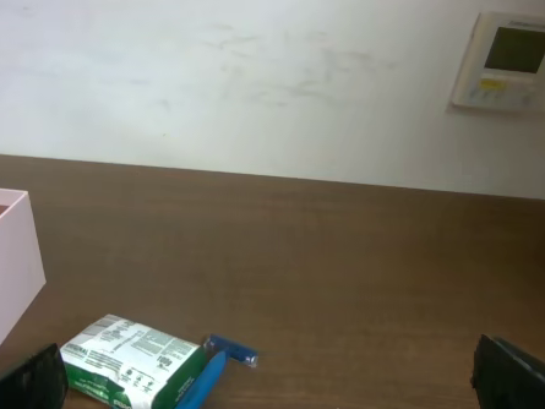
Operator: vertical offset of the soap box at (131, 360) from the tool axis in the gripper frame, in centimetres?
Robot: 11.5 cm down
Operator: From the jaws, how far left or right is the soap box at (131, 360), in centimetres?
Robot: 7.9 cm left
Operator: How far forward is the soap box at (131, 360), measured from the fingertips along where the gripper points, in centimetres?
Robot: 11.9 cm
